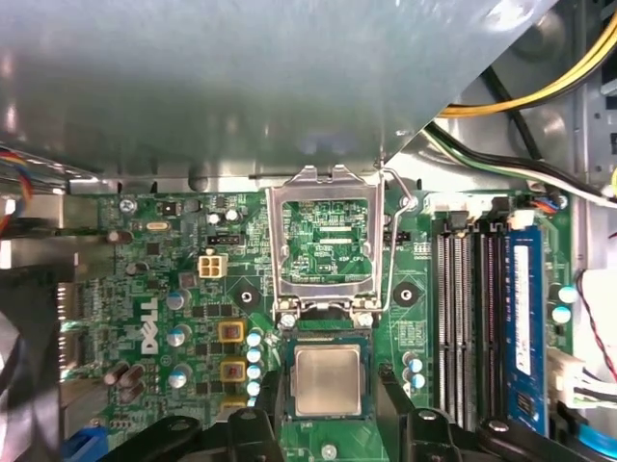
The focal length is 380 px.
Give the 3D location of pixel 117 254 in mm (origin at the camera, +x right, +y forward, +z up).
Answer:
(-92, 182, -9)

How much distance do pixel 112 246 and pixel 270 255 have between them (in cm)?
7.5

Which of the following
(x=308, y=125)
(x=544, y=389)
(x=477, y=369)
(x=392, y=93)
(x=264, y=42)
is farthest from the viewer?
(x=477, y=369)

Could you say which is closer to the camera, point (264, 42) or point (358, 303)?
point (264, 42)

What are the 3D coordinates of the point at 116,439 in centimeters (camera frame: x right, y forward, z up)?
(-9.2, 18.0, -9.8)

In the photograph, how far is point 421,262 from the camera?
183 mm

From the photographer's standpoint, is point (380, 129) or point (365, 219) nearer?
point (380, 129)

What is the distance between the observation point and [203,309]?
0.593 ft

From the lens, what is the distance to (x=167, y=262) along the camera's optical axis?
18.2 centimetres

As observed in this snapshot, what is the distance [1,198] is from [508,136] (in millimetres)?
230

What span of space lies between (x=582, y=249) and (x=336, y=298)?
0.128 m

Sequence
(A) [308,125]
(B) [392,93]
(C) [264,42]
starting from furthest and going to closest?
1. (A) [308,125]
2. (B) [392,93]
3. (C) [264,42]

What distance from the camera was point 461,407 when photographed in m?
0.180

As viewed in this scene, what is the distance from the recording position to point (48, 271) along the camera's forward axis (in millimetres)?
123

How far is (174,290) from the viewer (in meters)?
0.182

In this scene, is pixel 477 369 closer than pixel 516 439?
No

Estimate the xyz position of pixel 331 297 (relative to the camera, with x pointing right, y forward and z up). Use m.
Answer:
(0.010, 0.177, -0.029)

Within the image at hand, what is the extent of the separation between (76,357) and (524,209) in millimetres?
213

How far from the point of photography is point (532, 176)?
0.177 m

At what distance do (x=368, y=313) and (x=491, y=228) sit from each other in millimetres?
67

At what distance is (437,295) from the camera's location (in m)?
0.180

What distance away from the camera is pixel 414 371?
17.3 centimetres

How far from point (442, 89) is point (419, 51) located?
0.062 feet
